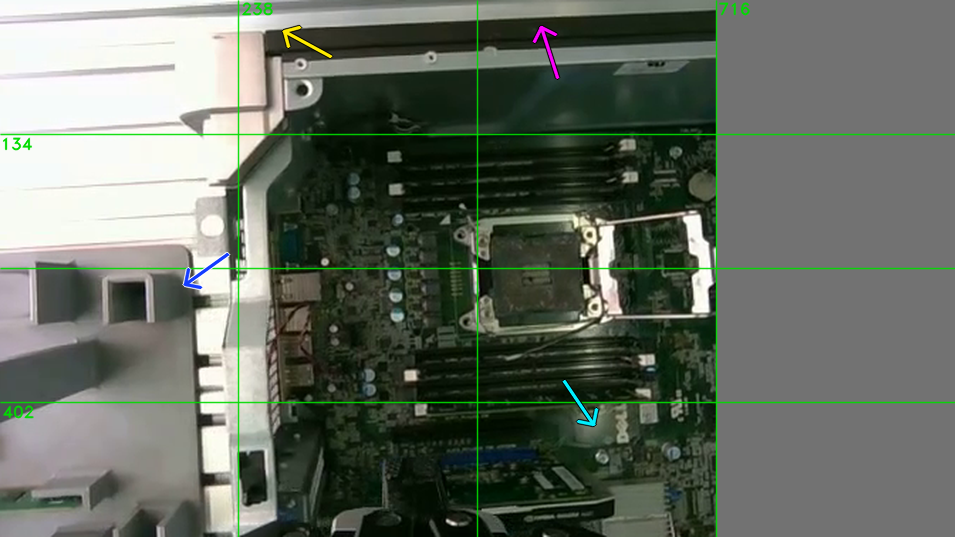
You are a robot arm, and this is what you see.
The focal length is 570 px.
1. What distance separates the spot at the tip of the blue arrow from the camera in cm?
about 38.0cm
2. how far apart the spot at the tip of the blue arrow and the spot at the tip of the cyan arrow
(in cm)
about 28.2cm
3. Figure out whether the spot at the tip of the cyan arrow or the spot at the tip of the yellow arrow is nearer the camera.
the spot at the tip of the yellow arrow
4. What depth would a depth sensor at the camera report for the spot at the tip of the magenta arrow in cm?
about 21.2cm
